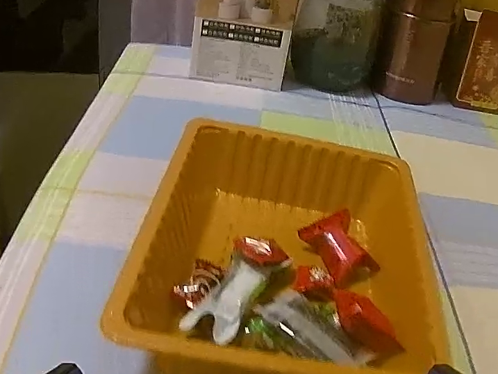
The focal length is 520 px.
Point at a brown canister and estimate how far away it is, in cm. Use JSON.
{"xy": [421, 1], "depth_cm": 66.0}
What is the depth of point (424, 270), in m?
0.367
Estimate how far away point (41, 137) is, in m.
0.983
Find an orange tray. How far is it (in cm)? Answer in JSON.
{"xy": [233, 180], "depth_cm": 50.1}
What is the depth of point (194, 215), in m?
0.456
